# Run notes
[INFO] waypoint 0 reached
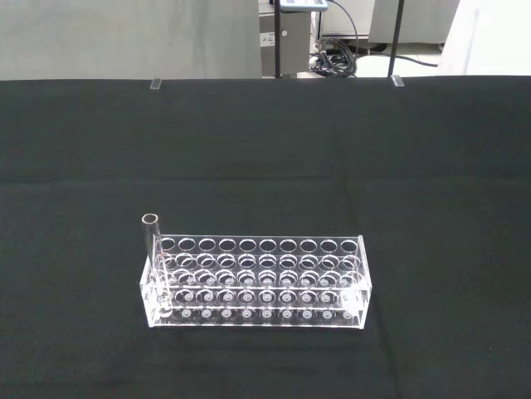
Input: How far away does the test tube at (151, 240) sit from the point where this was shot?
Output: The depth is 52.2 centimeters.
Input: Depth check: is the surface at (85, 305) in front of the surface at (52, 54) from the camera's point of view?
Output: yes
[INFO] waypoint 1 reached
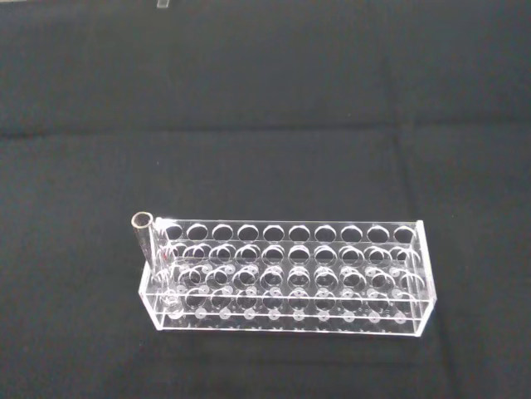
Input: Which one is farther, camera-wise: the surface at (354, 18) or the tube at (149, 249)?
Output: Farther: the surface at (354, 18)
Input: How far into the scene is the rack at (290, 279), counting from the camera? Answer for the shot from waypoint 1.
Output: Around 47.3 centimeters.
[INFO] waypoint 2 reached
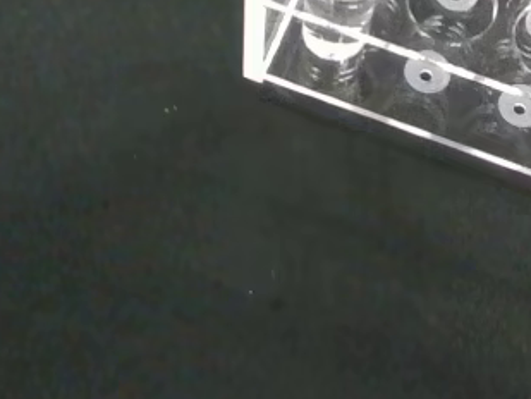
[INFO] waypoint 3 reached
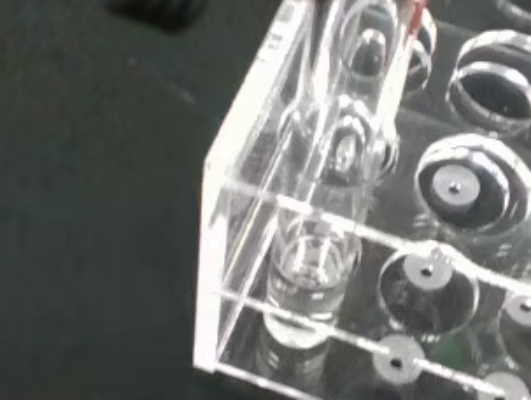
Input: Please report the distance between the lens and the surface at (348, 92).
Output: Estimated at 17.3 centimeters.
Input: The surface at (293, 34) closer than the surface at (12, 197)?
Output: yes
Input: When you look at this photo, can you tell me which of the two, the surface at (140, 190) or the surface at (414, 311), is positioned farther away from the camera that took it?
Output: the surface at (140, 190)
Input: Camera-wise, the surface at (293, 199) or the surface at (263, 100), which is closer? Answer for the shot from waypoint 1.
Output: The surface at (293, 199) is nearer the lens.
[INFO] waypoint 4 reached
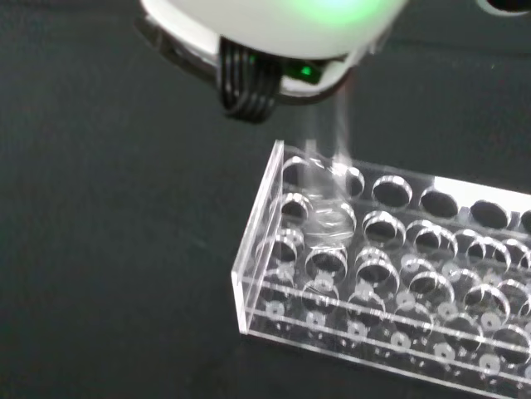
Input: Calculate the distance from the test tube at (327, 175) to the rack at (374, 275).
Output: My estimate is 8.1 centimeters.
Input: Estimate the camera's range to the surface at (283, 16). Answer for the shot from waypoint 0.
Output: 209.9 centimeters.
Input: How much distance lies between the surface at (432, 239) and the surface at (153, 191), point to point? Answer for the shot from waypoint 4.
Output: It's about 18.8 centimeters.
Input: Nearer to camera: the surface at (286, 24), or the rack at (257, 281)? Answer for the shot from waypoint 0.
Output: The rack at (257, 281), I think.
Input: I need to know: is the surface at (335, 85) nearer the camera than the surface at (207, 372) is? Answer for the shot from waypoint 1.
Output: no
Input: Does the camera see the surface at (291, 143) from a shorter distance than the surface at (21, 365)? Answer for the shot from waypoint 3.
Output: yes
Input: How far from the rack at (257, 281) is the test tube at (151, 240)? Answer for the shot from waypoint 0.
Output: That's roughly 13.9 centimeters.
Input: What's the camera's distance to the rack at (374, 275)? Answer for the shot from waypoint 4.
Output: It's about 30.9 centimeters away.
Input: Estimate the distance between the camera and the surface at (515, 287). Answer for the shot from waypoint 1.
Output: It's roughly 50.0 centimeters from the lens.
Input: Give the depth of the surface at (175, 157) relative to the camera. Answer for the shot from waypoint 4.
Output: 36.5 centimeters or so.
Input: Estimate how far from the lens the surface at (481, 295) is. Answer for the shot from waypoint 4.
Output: 30.0 centimeters, roughly.
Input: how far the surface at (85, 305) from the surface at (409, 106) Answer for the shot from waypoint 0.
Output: I get 68.3 centimeters.
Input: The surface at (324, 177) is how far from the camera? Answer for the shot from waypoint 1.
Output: Somewhere near 60.3 centimeters.
